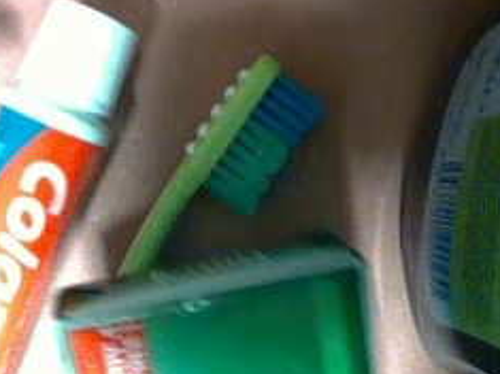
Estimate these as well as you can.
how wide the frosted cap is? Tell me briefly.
Roughly 1.8 cm.
